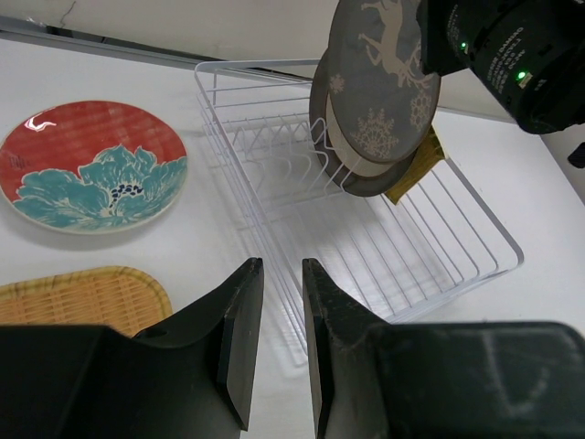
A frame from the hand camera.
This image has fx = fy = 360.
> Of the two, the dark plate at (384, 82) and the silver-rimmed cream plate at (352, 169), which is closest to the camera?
the dark plate
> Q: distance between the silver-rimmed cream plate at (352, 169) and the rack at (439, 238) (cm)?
20.8 cm
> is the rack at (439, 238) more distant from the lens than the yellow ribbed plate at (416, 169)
yes
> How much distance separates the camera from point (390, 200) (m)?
0.566 m
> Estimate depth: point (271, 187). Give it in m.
0.536 m
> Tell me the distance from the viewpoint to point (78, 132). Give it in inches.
18.5 in
